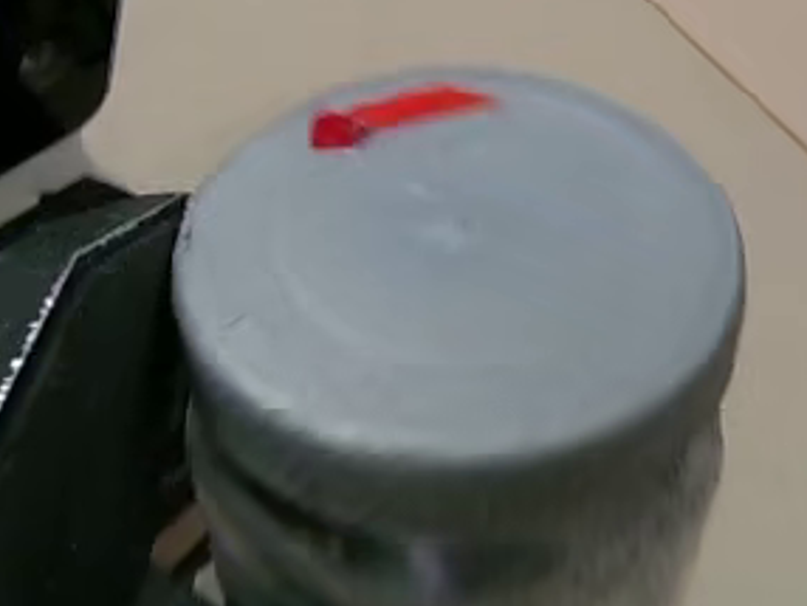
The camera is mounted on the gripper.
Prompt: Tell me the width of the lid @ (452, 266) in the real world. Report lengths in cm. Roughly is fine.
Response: 4 cm

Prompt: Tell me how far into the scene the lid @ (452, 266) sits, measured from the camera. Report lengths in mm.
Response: 89 mm

